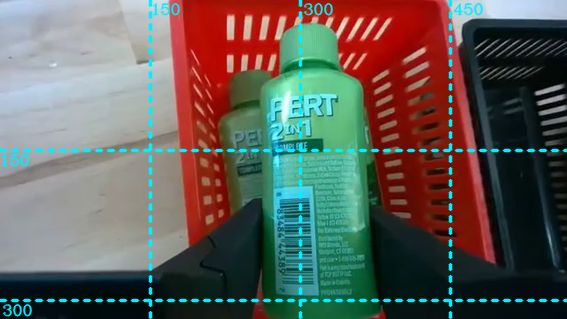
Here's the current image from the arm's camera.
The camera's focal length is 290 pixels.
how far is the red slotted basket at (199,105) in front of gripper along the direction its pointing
1.3 cm
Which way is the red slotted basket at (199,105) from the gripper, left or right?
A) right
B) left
B) left
